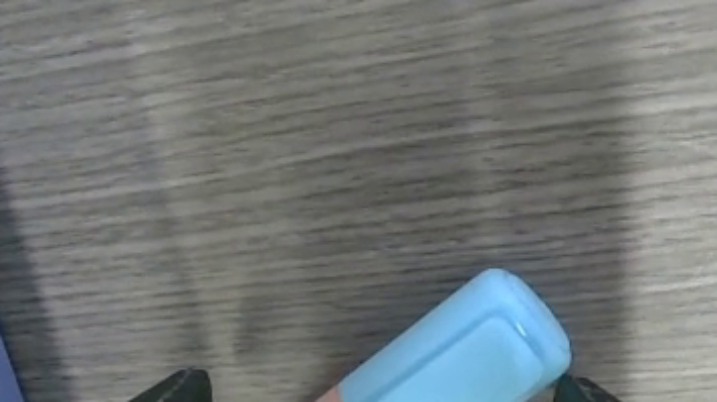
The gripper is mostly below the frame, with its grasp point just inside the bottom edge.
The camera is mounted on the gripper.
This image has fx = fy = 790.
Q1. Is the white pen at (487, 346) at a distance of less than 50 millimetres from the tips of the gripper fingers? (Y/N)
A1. Y

